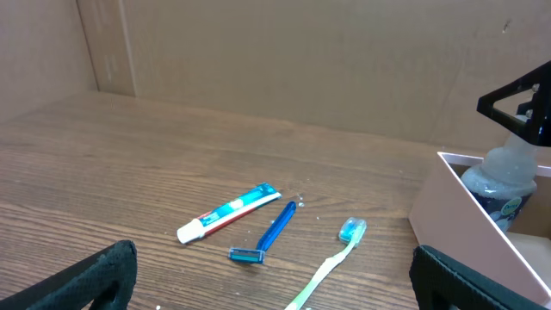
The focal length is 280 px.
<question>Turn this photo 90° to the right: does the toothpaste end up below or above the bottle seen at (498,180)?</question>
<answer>above</answer>
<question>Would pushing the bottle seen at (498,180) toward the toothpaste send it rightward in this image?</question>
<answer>no</answer>
